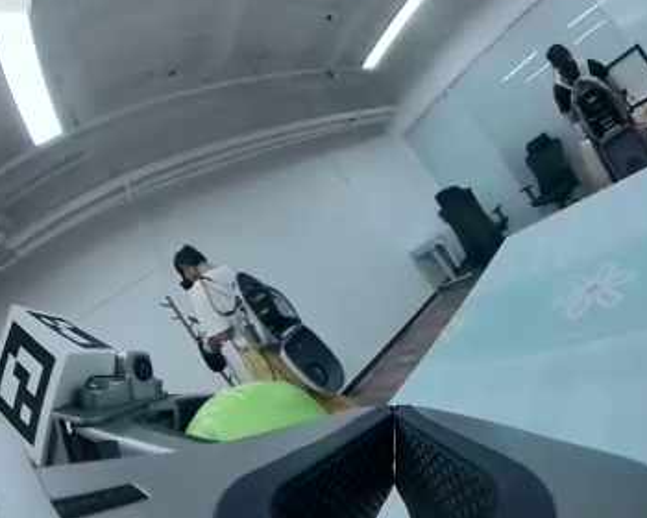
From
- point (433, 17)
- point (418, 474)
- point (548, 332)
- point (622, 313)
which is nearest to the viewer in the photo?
point (418, 474)

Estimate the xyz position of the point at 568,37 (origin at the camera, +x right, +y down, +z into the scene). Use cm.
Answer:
(254.9, -261.3, 186.0)

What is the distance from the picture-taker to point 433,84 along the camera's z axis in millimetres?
3396

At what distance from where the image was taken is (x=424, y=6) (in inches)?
113.47

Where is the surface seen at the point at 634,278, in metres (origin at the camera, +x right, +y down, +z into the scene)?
(0.487, 0.030, 0.268)

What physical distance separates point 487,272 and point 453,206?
7.268 feet

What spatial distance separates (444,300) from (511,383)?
3.20 metres

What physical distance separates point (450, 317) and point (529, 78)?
121.65 inches

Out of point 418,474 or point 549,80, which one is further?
point 549,80

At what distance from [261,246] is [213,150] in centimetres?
112.2

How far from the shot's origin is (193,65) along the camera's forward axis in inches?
108.22

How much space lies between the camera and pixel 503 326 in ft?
1.61

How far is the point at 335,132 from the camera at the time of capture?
3814 mm

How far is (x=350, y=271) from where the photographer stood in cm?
336.5

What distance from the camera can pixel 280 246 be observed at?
321.8 cm

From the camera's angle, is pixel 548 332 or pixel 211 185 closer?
pixel 548 332

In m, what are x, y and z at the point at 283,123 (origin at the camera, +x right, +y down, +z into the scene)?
(-0.553, -1.695, 3.422)

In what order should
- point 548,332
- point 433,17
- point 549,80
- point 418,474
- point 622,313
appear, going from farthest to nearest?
point 433,17 > point 549,80 > point 548,332 > point 622,313 > point 418,474

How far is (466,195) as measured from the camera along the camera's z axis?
8.822 feet

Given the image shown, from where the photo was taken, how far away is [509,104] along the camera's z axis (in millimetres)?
2763

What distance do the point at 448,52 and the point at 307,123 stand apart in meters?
2.14

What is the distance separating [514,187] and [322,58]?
3.24 meters

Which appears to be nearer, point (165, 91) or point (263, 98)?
point (165, 91)
